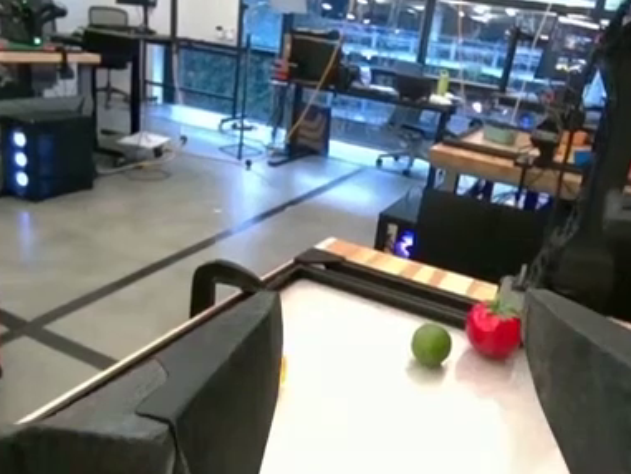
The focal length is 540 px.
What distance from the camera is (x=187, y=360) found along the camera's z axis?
76 mm

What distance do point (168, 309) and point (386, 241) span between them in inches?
38.60

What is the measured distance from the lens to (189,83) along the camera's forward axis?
5309mm

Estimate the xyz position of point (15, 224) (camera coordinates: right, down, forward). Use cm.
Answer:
(-160.8, -6.8, 298.8)

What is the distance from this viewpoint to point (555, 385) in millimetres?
89

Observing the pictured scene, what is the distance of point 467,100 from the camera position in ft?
13.917

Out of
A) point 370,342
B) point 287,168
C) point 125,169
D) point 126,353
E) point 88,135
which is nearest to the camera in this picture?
point 370,342

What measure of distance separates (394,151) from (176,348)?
5.015 m

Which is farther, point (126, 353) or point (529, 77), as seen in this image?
point (529, 77)

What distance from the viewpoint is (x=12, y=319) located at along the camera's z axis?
2.145m

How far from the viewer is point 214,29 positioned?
16.522ft

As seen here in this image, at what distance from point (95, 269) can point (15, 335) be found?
2.010 ft

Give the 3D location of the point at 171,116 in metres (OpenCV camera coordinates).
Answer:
(-1.442, -1.213, 5.486)

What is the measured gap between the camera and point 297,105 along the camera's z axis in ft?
16.385

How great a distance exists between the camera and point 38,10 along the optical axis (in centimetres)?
347.7

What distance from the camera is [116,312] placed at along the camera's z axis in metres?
2.265

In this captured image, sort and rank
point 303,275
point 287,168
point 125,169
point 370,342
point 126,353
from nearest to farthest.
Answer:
point 370,342, point 303,275, point 126,353, point 125,169, point 287,168

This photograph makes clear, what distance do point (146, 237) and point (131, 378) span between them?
3091mm

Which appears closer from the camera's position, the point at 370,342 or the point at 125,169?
the point at 370,342

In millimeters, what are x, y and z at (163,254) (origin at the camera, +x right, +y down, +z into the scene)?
(-790, 90, 2866)

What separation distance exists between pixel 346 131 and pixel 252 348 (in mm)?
5113

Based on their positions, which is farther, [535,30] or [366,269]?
[535,30]

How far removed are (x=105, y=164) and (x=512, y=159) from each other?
3.186 metres
